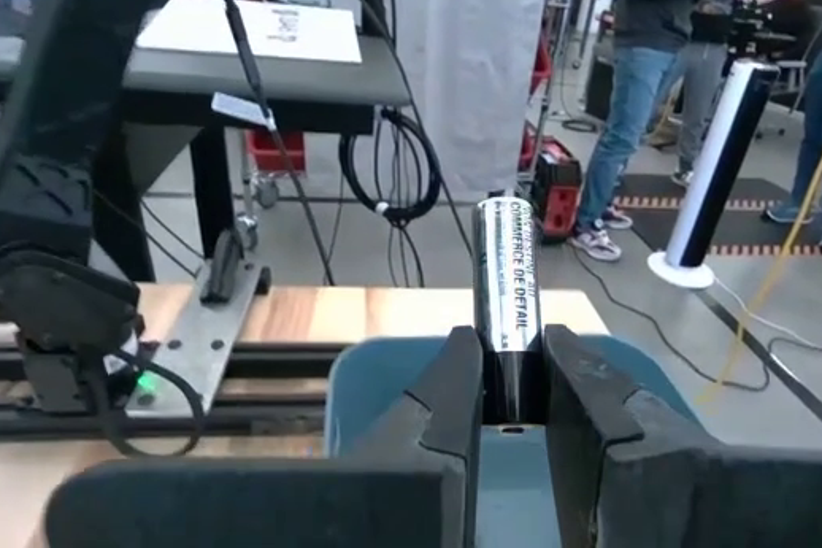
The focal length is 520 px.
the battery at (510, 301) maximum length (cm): 5
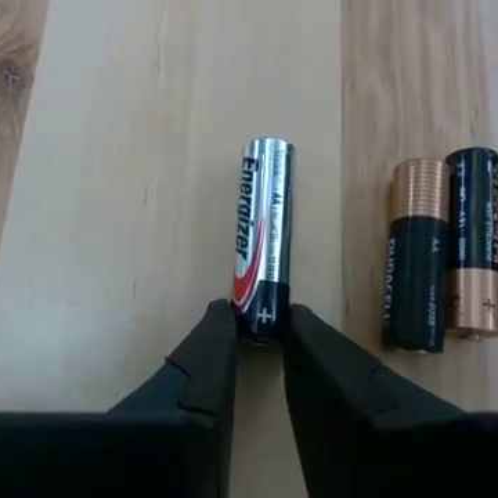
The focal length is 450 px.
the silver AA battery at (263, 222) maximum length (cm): 5
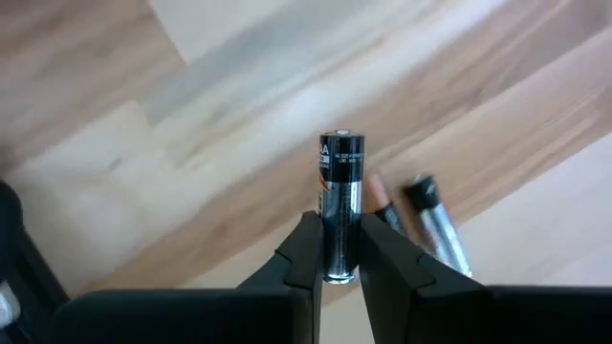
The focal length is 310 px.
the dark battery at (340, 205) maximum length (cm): 5
